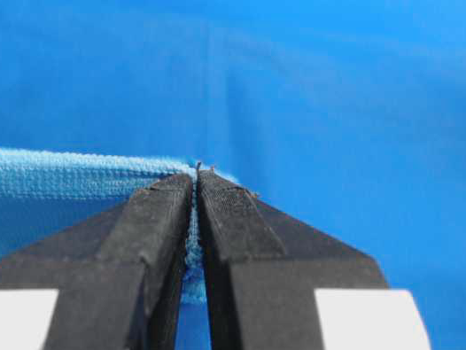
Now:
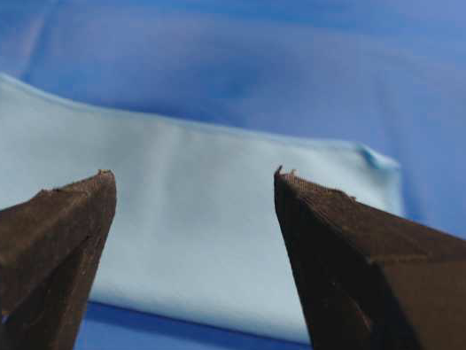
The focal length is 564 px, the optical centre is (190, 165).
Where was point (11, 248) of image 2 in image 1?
on the gripper
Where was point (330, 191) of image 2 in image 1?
on the gripper
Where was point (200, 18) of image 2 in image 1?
out of view
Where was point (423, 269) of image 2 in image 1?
on the gripper
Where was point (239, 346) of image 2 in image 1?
out of view
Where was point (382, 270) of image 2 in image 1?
on the gripper
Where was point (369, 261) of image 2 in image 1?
on the gripper
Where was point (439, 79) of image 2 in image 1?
[281, 69]
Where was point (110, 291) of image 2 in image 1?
out of view
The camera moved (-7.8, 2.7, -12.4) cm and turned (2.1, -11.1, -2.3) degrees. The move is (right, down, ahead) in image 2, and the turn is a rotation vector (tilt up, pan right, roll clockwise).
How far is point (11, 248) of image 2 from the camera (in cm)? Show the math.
In image 1: it moves with the camera, so can't triangulate
Depth ≈ 9.9 cm
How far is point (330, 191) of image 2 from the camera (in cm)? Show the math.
In image 1: it moves with the camera, so can't triangulate
Depth ≈ 13.8 cm
